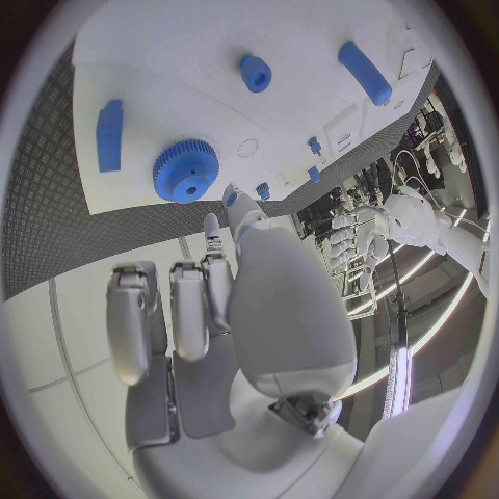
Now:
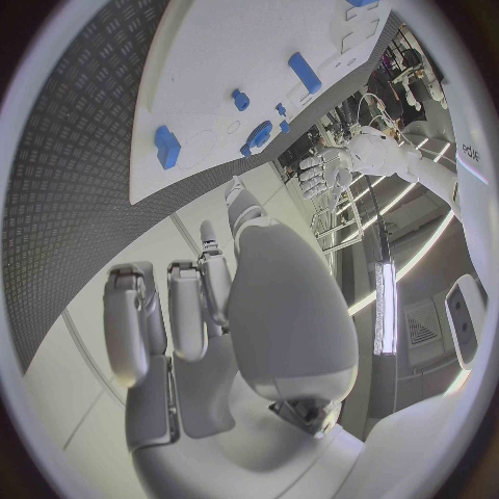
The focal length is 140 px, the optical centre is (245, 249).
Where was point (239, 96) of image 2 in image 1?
[250, 61]
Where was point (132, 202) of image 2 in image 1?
[93, 210]
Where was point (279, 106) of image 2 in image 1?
[312, 141]
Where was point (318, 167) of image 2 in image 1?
[350, 229]
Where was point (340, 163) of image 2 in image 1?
[375, 228]
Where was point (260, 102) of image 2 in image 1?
[289, 120]
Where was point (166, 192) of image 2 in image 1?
[148, 214]
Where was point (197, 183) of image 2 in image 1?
[195, 215]
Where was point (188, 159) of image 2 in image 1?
hidden
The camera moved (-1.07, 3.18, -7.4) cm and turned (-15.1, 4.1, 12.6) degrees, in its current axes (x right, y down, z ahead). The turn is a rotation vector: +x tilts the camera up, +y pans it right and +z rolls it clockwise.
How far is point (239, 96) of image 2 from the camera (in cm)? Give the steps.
Same point in image 1: (250, 61)
Lens distortion: too large to triangulate
Depth: about 9.8 cm
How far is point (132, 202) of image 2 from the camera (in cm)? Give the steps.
Same point in image 1: (93, 210)
Lens distortion: too large to triangulate
Depth: about 14.0 cm
